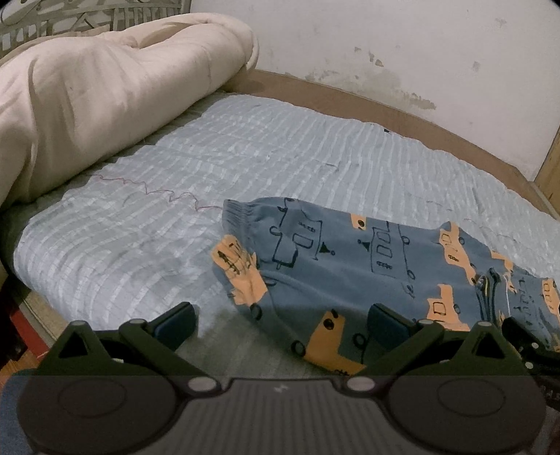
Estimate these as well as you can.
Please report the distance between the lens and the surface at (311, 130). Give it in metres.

around 0.485 metres

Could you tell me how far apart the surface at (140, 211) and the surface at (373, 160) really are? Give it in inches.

around 14.3 inches

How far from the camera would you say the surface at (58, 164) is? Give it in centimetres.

around 23.1 centimetres

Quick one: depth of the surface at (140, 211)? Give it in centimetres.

around 24.3 centimetres

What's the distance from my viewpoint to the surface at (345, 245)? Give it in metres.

around 0.225 metres

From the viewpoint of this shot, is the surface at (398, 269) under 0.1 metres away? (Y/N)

N

